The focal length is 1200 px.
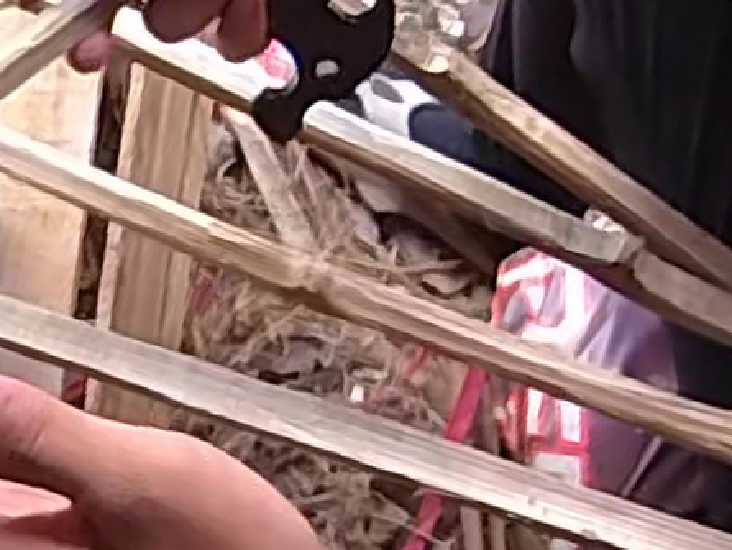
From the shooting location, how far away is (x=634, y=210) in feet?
1.679

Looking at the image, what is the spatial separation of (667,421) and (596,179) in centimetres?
11.0

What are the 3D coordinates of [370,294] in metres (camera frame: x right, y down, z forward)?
(0.002, 0.008, 0.468)

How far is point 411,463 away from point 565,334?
11.89 inches

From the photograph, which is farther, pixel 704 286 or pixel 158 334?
pixel 158 334

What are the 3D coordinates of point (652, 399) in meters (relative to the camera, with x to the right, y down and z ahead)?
(0.110, 0.048, 0.465)

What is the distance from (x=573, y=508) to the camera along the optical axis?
403 mm

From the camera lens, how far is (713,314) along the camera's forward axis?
491mm

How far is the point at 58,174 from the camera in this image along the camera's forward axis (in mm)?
474

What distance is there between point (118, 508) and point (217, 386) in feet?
0.573

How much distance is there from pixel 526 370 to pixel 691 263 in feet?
0.303

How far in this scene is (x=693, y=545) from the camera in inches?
15.68

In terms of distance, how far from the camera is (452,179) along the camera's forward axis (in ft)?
1.637

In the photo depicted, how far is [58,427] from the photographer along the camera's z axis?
9.90 inches

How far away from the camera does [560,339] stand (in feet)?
2.290

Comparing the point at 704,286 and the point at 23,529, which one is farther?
the point at 704,286

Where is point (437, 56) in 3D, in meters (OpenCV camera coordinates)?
(0.030, -0.093, 0.515)

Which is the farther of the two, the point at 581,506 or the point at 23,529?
the point at 581,506

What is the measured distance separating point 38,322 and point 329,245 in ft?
1.713

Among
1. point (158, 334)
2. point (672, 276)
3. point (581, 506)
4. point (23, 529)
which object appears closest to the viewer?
point (23, 529)

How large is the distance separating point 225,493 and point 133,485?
21 mm

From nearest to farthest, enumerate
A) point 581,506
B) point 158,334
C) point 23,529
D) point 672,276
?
1. point 23,529
2. point 581,506
3. point 672,276
4. point 158,334

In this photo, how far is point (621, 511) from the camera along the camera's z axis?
0.403 meters
